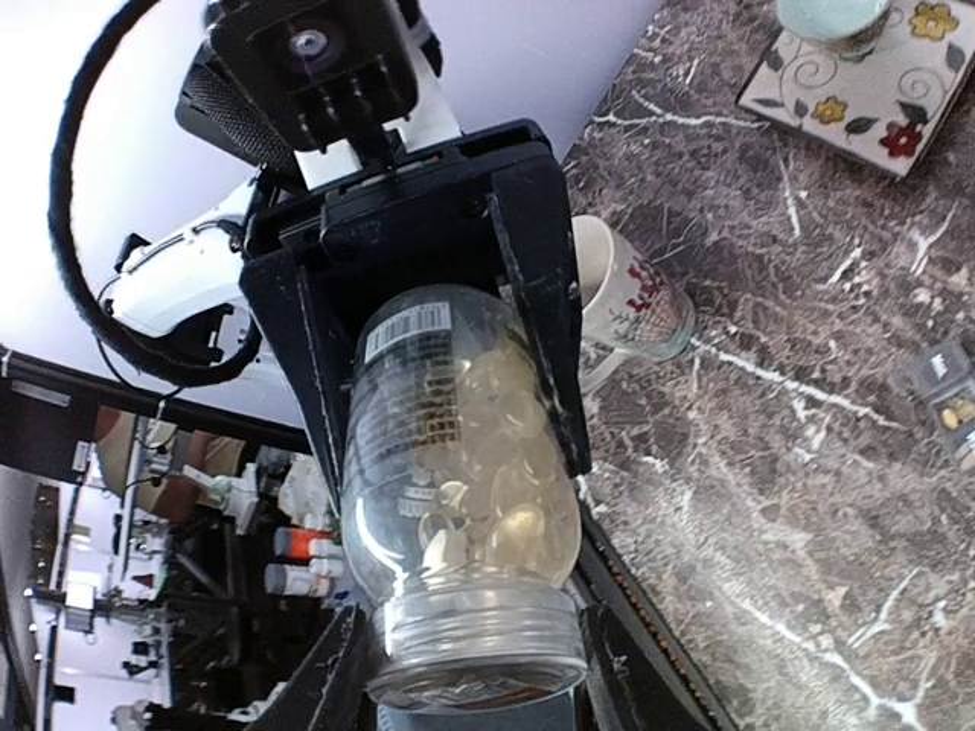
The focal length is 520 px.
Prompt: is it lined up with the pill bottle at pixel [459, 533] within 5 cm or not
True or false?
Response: true

